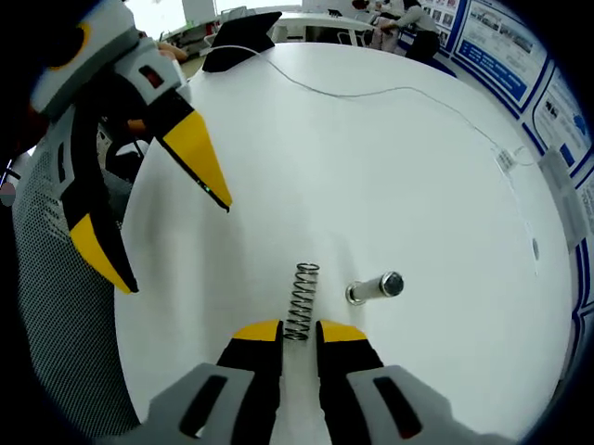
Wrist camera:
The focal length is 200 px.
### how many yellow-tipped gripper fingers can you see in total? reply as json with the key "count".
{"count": 4}

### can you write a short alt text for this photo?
robot grippers with yellow tips reach over a white table holding a few small metal parts.

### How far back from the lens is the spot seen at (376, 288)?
8.1 centimeters

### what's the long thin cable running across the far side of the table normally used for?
it's normally used to carry power or data between devices.

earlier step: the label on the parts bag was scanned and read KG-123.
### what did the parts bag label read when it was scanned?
it read KG-123

